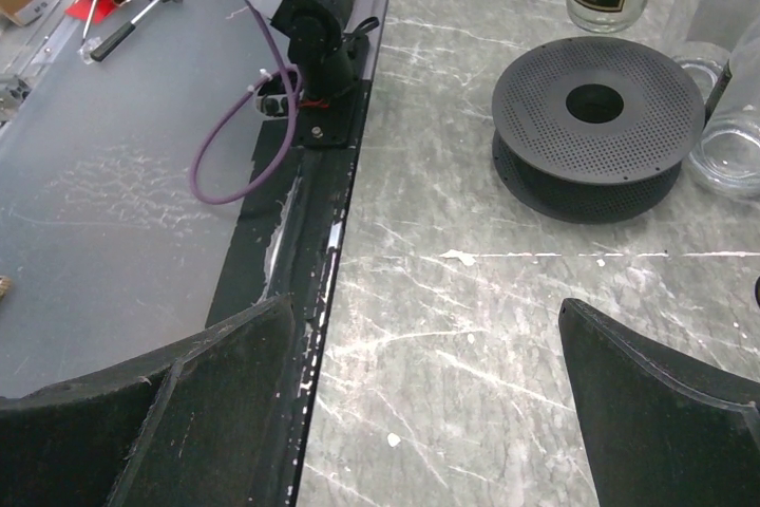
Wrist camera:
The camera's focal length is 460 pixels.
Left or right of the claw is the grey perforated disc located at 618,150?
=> right
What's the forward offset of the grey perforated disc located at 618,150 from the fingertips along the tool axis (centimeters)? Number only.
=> 25.4
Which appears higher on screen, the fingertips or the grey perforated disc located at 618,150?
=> the grey perforated disc located at 618,150
